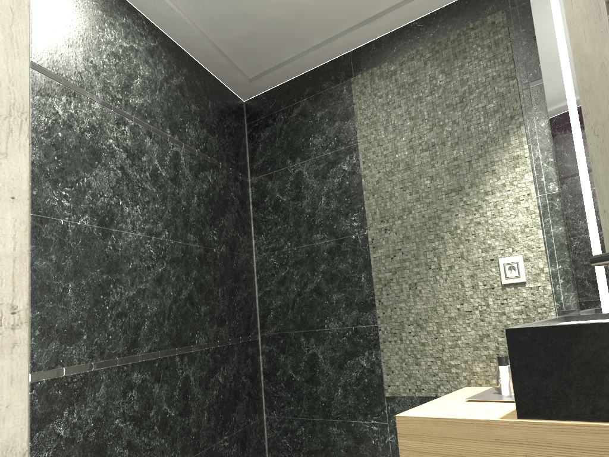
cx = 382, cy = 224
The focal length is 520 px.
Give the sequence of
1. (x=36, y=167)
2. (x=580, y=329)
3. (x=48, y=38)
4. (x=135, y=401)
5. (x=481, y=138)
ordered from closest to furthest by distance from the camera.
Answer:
(x=580, y=329), (x=36, y=167), (x=48, y=38), (x=135, y=401), (x=481, y=138)

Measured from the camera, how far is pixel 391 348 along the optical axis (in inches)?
117

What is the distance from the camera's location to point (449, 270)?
9.12 feet

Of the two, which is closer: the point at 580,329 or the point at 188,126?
the point at 580,329

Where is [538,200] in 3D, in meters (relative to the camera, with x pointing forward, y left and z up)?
(2.52, -0.76, 0.12)

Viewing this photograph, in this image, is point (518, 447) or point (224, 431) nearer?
point (518, 447)

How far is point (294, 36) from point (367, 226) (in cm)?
122

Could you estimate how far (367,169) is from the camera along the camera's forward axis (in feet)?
10.4

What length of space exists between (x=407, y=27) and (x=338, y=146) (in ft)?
2.73

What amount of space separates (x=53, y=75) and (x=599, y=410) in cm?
235

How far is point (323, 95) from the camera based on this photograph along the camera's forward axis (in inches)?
135

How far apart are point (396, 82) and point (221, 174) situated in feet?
4.19

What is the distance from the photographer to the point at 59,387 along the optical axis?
1.86 metres

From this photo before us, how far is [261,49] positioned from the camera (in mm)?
3232

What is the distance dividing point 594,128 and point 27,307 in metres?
1.06

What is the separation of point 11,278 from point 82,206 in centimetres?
183

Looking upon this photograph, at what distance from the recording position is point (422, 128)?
2941 millimetres

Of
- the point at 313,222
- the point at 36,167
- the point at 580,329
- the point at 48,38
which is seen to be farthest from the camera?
the point at 313,222

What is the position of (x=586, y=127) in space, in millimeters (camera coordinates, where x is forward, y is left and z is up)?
(1159, -456, 216)

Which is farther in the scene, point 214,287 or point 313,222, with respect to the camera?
point 313,222

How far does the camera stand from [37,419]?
1753 mm

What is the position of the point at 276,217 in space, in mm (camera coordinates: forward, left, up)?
(3606, 733, 49)

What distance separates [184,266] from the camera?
2.78 m
